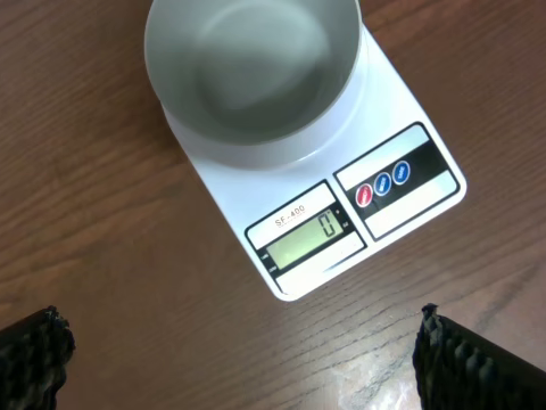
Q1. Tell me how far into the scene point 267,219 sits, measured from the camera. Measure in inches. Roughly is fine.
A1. 10 inches

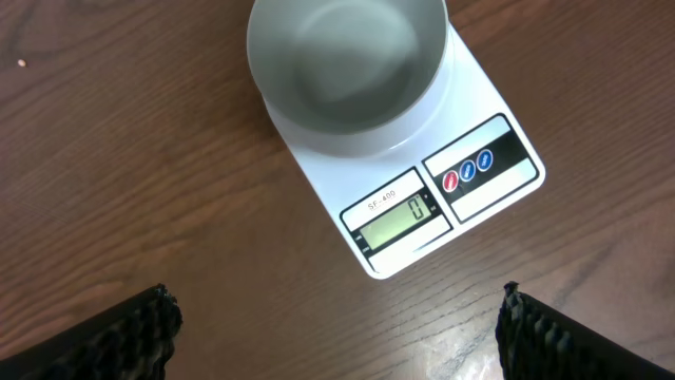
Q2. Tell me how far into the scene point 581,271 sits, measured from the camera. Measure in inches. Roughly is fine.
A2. 10 inches

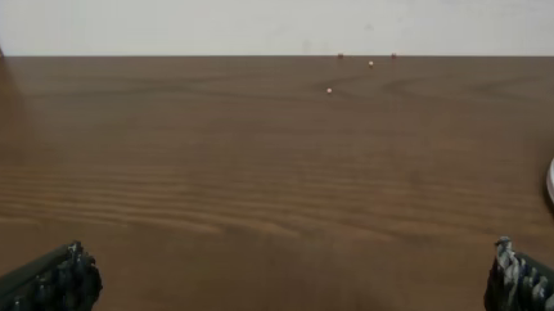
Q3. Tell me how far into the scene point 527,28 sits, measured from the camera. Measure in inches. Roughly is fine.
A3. 21 inches

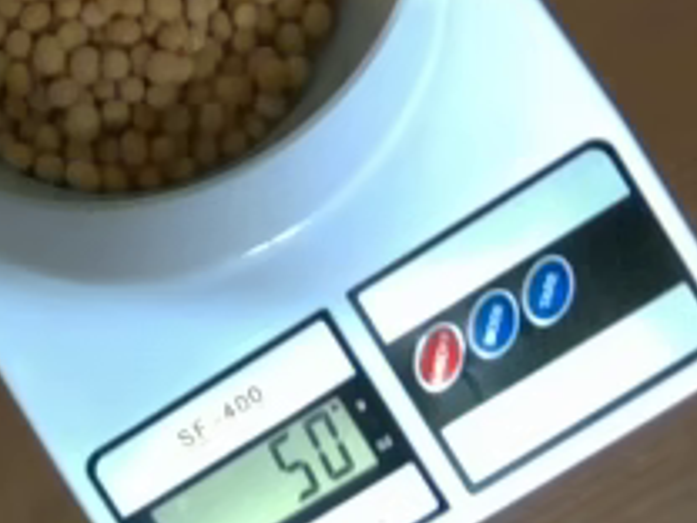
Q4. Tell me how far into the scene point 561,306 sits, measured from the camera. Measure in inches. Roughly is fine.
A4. 11 inches

